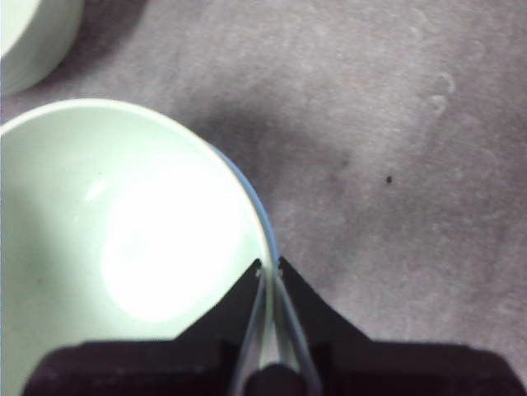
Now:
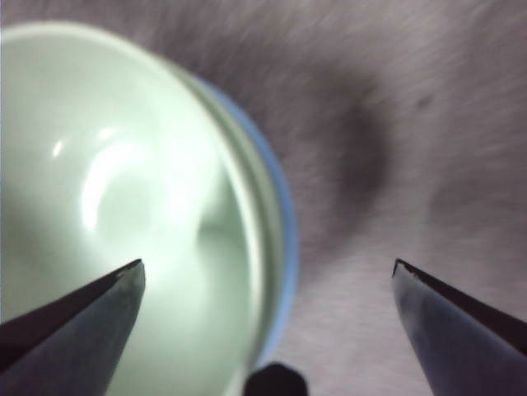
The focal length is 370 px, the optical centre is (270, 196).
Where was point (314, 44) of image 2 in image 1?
[301, 119]
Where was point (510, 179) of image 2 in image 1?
[454, 251]
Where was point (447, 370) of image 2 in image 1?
on the gripper
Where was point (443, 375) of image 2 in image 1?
on the gripper
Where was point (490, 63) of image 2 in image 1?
[443, 155]
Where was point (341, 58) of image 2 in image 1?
[323, 134]
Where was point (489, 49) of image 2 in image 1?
[443, 143]
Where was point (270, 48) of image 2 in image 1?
[264, 117]
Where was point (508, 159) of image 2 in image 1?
[453, 235]
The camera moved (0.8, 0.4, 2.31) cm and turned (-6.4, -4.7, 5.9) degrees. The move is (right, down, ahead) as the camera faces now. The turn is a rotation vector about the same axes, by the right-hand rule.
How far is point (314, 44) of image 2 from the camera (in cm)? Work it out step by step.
Same point in image 1: (301, 119)
Lens distortion: small
Without the rotation = (301, 119) rotated by (6.4, 4.7, -5.9) degrees = (323, 69)
Parallax in y = 69 - 44 = 25 px
Pixels from centre = 69 - 196 = -127 px
Depth = (focal length × move down - pixels from centre × move ahead) / parallax = (370 × 0.4 - (-127) × 2.31) / 25 = (148 - (-293.37)) / 25 = 441.37 / 25 = 17.7 cm
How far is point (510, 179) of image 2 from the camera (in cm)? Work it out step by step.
Same point in image 1: (454, 251)
Lens distortion: small
Without the rotation = (454, 251) rotated by (6.4, 4.7, -5.9) degrees = (495, 189)
Parallax in x = 495 - 510 = -15 px
Pixels from centre = 495 - 270 = 225 px
Depth = (focal length × move right - pixels from centre × move ahead) / parallax = (370 × 0.8 - 225 × 2.31) / (-15) = (296 - 519.75) / (-15) = -223.75 / (-15) = 14.9 cm
